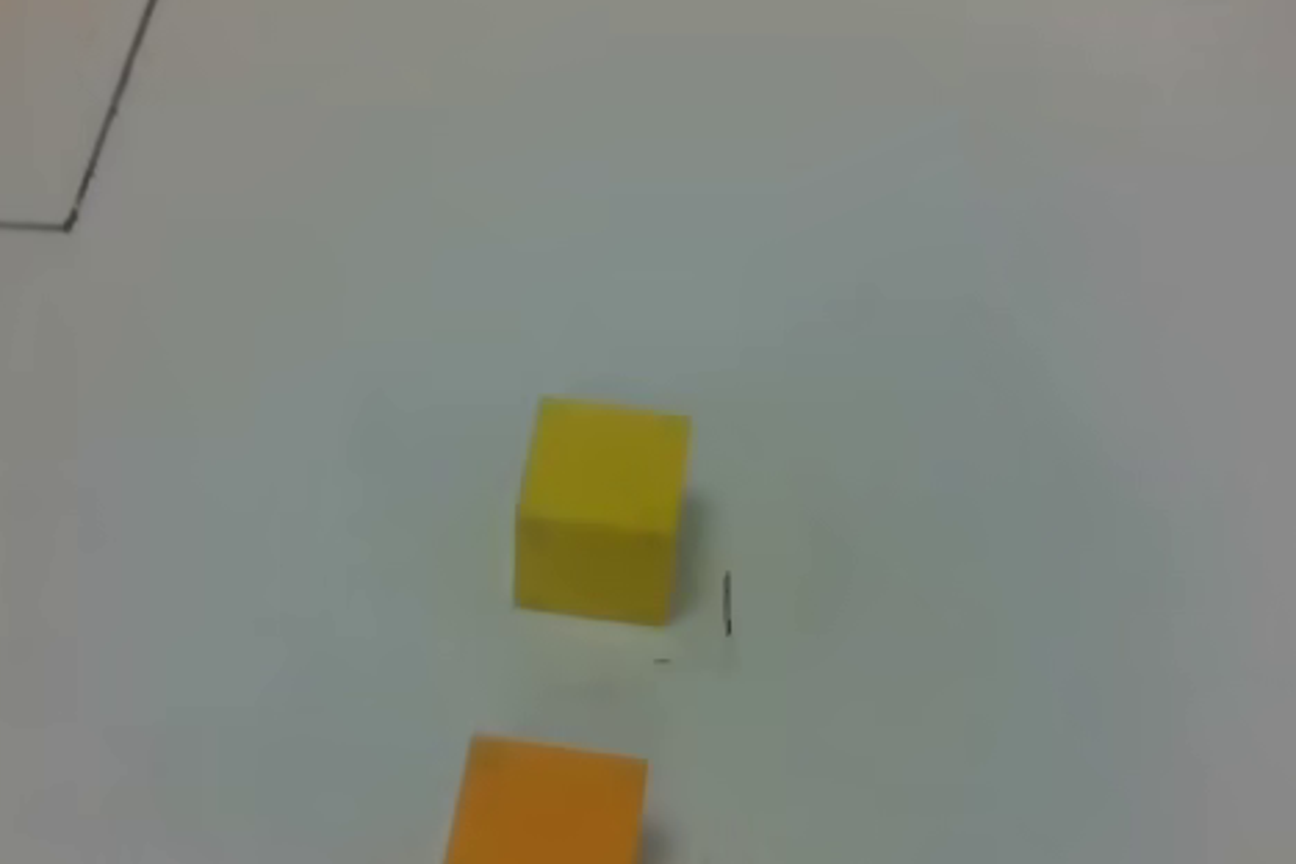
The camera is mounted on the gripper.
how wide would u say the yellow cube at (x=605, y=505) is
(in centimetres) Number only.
4.1

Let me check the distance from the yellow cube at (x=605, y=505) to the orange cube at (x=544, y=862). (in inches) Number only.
4.0

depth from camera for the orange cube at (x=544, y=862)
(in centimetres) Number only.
36.3

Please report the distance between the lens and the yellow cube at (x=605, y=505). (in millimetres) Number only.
424

